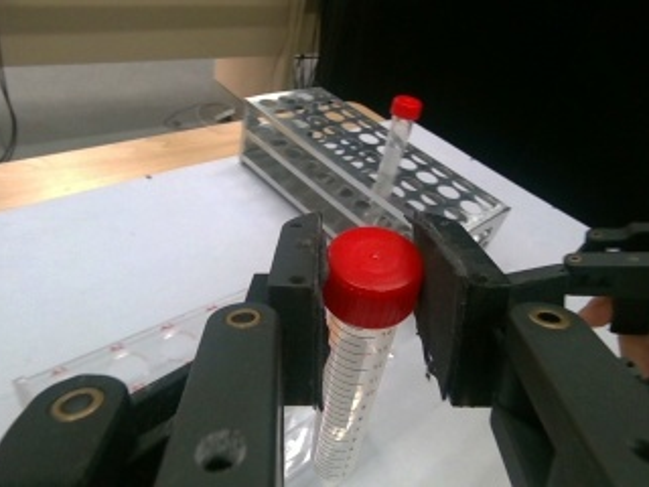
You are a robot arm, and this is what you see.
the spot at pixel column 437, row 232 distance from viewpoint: 9.7cm.
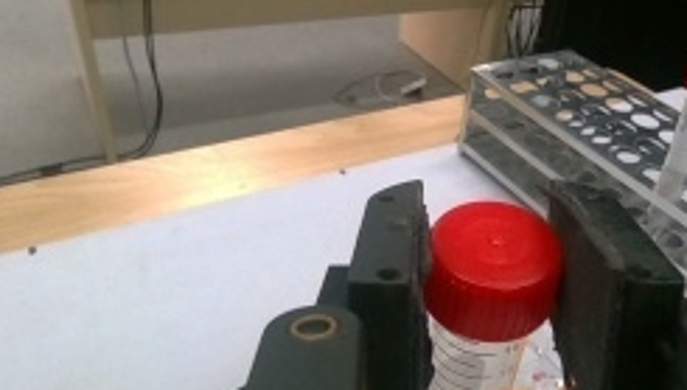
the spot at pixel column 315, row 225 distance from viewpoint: 39.8cm.
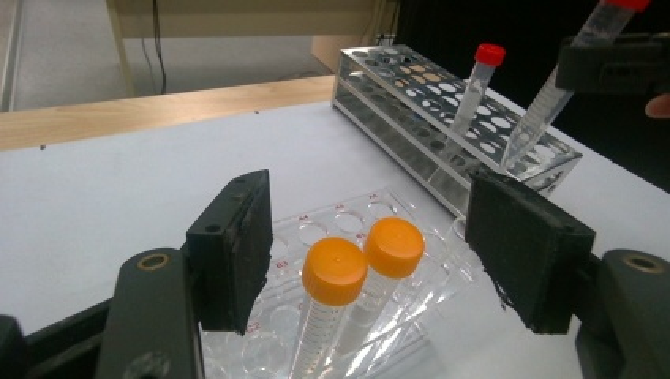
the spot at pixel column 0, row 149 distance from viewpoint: 31.2cm.
